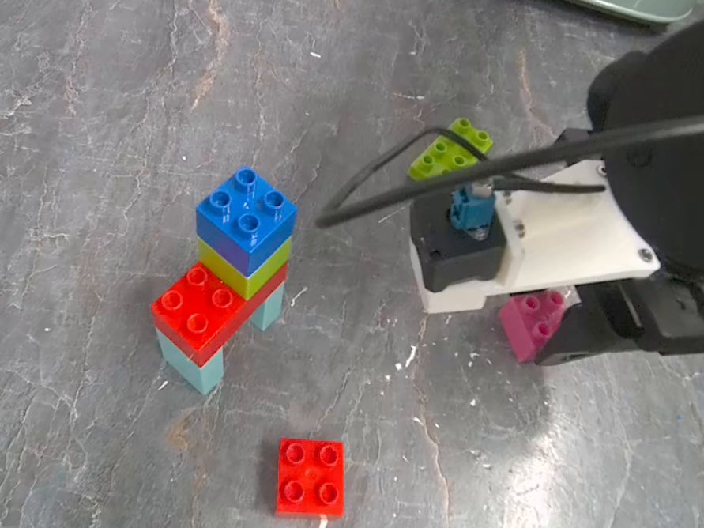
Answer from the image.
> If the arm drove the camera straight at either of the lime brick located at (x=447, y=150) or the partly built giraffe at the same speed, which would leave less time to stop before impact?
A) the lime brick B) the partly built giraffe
B
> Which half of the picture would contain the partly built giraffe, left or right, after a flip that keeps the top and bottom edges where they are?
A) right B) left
A
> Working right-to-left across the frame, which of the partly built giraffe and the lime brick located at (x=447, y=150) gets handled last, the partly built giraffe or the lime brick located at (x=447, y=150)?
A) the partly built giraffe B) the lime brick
A
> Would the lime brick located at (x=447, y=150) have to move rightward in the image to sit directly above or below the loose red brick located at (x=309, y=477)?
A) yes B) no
B
